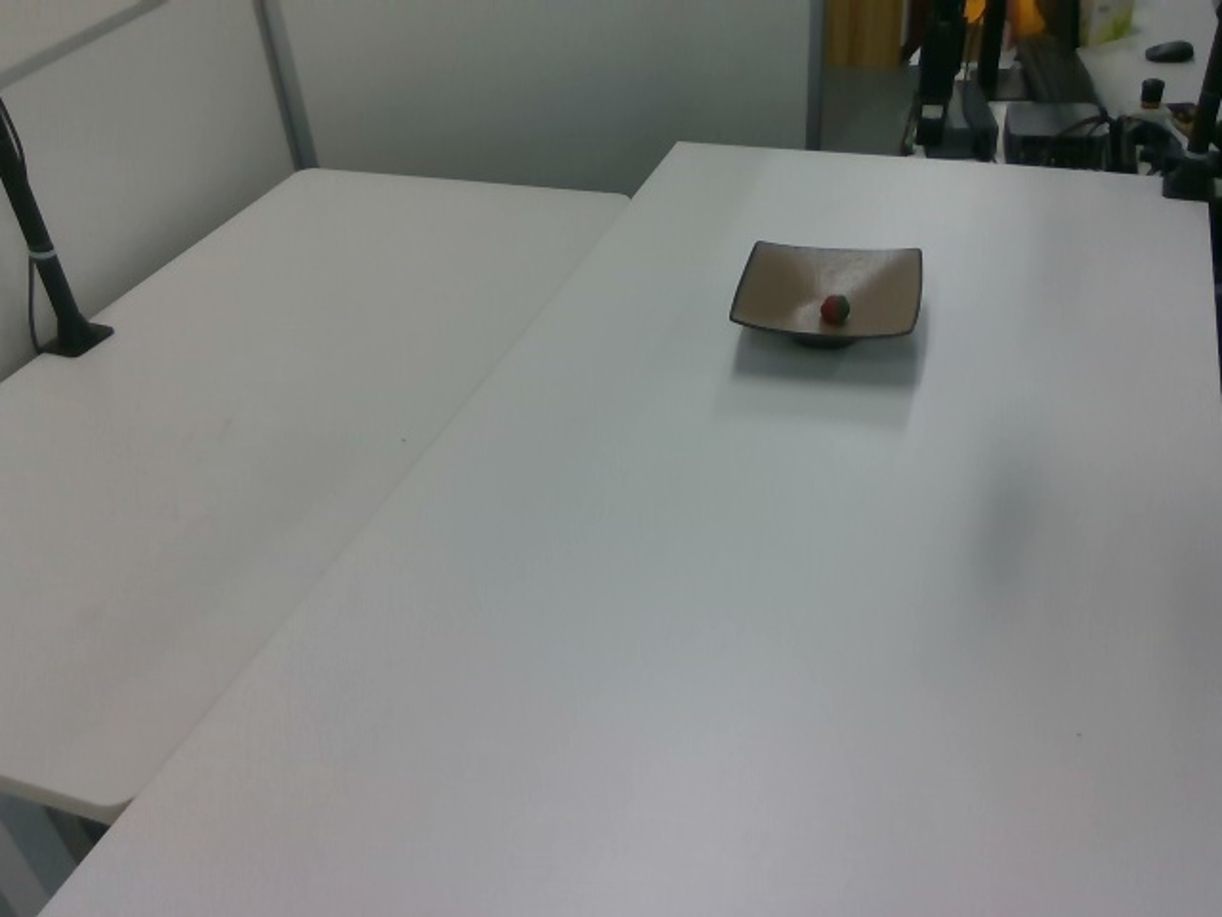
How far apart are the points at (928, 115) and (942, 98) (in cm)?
2.9
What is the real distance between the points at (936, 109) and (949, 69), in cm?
4.1
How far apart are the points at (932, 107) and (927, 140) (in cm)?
2.8
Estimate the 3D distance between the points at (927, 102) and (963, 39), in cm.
6.3
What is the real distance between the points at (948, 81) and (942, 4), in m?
0.064
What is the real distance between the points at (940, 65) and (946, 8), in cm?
5.0
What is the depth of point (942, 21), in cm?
95.9
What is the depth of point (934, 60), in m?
0.944
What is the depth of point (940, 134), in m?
0.994
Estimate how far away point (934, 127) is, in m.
0.985
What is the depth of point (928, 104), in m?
0.974
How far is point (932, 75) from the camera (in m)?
0.981
